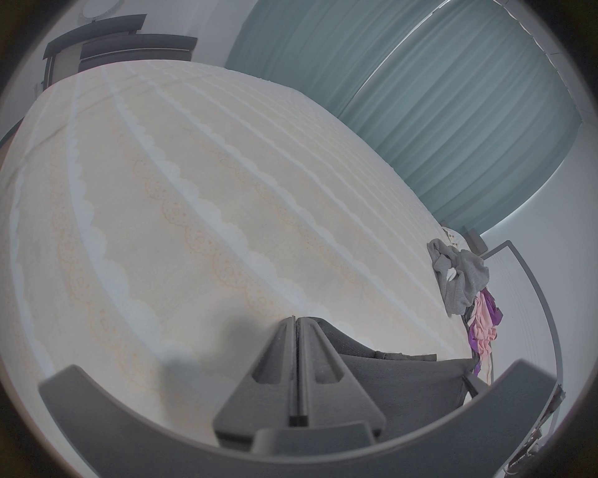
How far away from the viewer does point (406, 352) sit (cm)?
Measured from the camera, point (406, 352) is 13.9 cm away.
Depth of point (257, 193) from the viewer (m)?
From the viewpoint of this photo, point (257, 193) is 0.148 m away.
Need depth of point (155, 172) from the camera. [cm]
Looking through the camera, point (155, 172) is about 10.1 cm away.
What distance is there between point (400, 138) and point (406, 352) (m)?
The distance of point (400, 138) from point (406, 352) is about 1.481 m.
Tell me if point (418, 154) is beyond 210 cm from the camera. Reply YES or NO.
NO
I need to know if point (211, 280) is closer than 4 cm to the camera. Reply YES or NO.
NO
